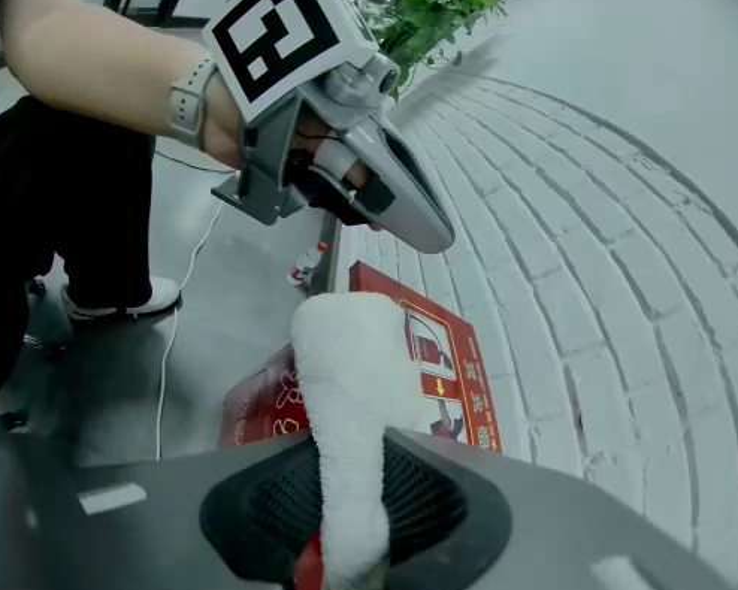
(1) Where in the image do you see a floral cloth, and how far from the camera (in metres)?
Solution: Floral cloth not visible
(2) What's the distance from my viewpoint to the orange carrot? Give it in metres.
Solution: Not in this picture
